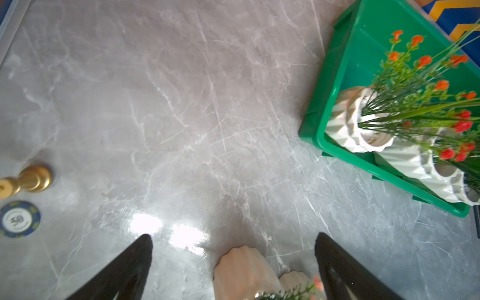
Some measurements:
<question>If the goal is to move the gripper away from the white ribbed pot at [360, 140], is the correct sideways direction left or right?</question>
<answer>Left.</answer>
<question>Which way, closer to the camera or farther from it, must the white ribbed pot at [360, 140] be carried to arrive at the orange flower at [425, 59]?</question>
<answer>Closer.</answer>
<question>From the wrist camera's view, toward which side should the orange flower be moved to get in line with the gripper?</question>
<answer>Left.</answer>
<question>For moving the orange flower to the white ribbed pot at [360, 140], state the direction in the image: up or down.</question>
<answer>Down.</answer>
